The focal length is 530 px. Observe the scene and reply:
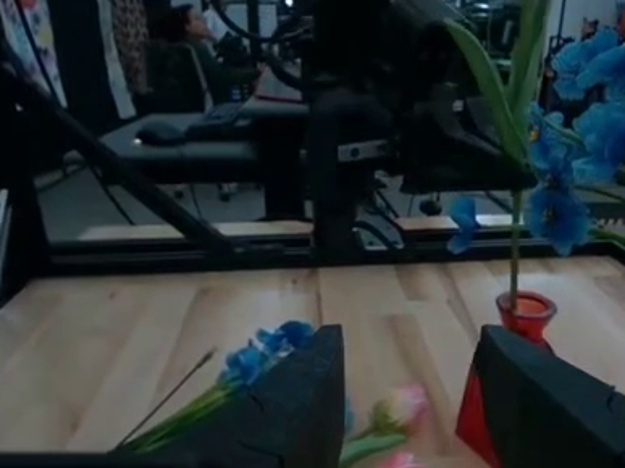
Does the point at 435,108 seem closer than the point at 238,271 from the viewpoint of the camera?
Yes

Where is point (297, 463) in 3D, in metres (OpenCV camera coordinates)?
(-0.002, 0.028, 0.062)

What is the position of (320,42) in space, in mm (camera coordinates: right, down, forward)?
(7, -133, 372)

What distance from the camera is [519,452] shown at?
8.0cm

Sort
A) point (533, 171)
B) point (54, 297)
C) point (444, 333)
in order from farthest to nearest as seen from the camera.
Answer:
1. point (54, 297)
2. point (444, 333)
3. point (533, 171)

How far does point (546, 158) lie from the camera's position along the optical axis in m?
0.26

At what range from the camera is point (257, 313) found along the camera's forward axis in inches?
20.95

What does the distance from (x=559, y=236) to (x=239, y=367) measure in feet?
0.77

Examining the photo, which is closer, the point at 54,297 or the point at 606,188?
the point at 606,188

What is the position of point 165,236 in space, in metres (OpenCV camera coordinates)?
(-0.192, 0.004, 0.720)

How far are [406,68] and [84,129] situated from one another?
39.8cm

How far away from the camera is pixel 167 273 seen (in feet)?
2.08

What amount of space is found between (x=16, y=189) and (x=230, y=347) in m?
0.31

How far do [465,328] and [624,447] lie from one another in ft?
1.48

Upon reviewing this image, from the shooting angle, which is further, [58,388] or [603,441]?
[58,388]

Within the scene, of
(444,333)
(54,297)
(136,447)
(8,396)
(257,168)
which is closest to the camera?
(136,447)

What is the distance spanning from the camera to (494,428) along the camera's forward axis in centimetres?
9.0

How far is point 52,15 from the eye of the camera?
3768mm

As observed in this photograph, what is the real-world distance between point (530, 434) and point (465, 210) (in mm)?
246

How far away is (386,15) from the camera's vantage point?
35.3cm

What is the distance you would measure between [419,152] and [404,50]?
6.7 centimetres

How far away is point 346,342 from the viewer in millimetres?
476

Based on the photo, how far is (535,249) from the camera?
644mm
